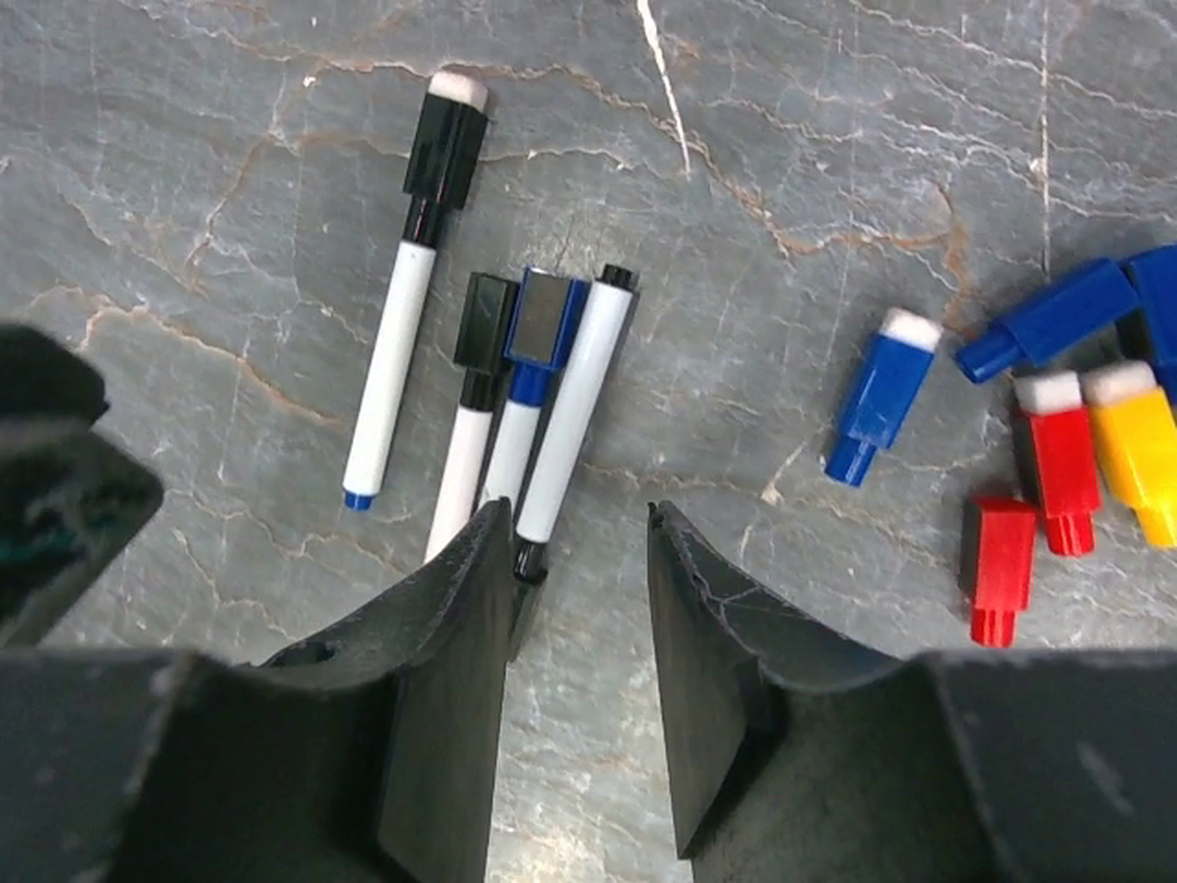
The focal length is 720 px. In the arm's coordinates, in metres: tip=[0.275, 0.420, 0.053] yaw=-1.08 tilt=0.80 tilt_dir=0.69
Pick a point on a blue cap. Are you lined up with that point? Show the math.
Blue cap: pixel (1089, 298)
Where the gripper would land, going straight down: (609, 492)
Offset right in the picture ~ 0.102 m
Offset up in the picture ~ 0.047 m
Picture right, in the arm's axes = (cos(yaw), sin(yaw)) = (cos(-1.08), sin(-1.08)) = (0.471, -0.882)
Picture up, in the arm's axes = (-sin(yaw), cos(yaw)) = (0.882, 0.471)
Move = offset right * picture right + offset up * picture up = 0.102 * (0.471, -0.882) + 0.047 * (0.882, 0.471) = (0.089, -0.068) m
Target = tip + move = (0.275, 0.420) + (0.089, -0.068) = (0.364, 0.352) m
Distance to move = sqrt(0.089**2 + (-0.068)**2) = 0.112 m
Lined up (within 0.02 m)? 0.112 >= 0.02, so no
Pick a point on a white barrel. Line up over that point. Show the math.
White barrel: pixel (607, 308)
Where the gripper would land, going straight down: (609, 492)
Offset right in the picture ~ 0.001 m
Offset up in the picture ~ 0.047 m
Picture right, in the arm's axes = (cos(yaw), sin(yaw)) = (cos(-1.08), sin(-1.08)) = (0.471, -0.882)
Picture up, in the arm's axes = (-sin(yaw), cos(yaw)) = (0.882, 0.471)
Move = offset right * picture right + offset up * picture up = 0.001 * (0.471, -0.882) + 0.047 * (0.882, 0.471) = (0.042, 0.021) m
Target = tip + move = (0.275, 0.420) + (0.042, 0.021) = (0.317, 0.441) m
Distance to move = sqrt(0.042**2 + 0.021**2) = 0.047 m
Lined up to begin with (within 0.02 m)? 0.047 >= 0.02, so no
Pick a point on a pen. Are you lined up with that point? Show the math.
Pen: pixel (451, 124)
Where the gripper would land, going straight down: (609, 492)
Offset right in the picture ~ -0.036 m
Offset up in the picture ~ 0.090 m
Picture right, in the arm's axes = (cos(yaw), sin(yaw)) = (cos(-1.08), sin(-1.08)) = (0.471, -0.882)
Picture up, in the arm's axes = (-sin(yaw), cos(yaw)) = (0.882, 0.471)
Move = offset right * picture right + offset up * picture up = -0.036 * (0.471, -0.882) + 0.090 * (0.882, 0.471) = (0.062, 0.074) m
Target = tip + move = (0.275, 0.420) + (0.062, 0.074) = (0.337, 0.494) m
Distance to move = sqrt(0.062**2 + 0.074**2) = 0.097 m
Lined up (within 0.02 m)? 0.097 >= 0.02, so no
